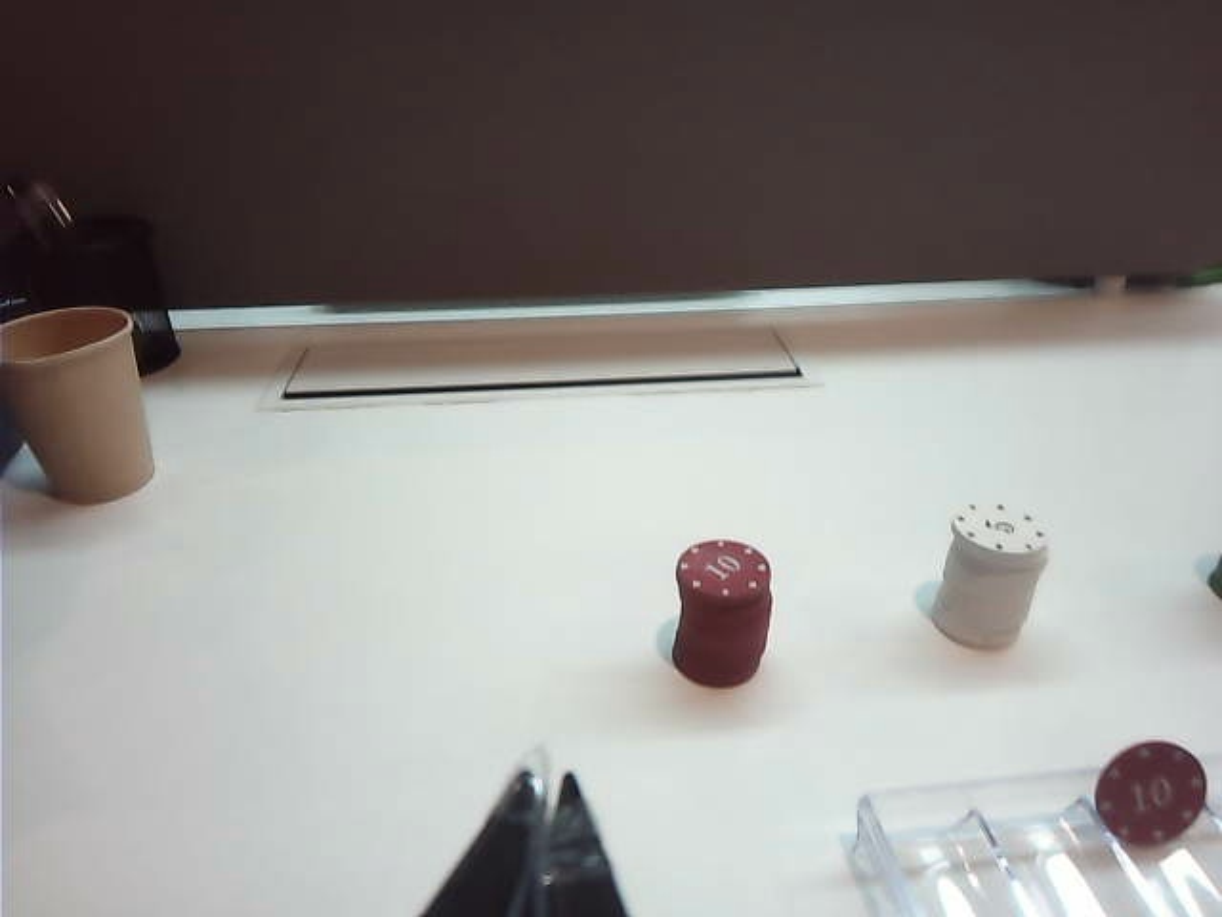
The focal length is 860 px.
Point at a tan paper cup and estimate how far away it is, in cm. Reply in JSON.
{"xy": [69, 383], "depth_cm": 45.6}
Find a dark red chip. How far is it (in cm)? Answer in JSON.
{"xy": [1152, 788], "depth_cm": 29.7}
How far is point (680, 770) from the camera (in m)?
0.34
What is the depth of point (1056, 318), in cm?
73.4
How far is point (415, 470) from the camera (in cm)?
52.6
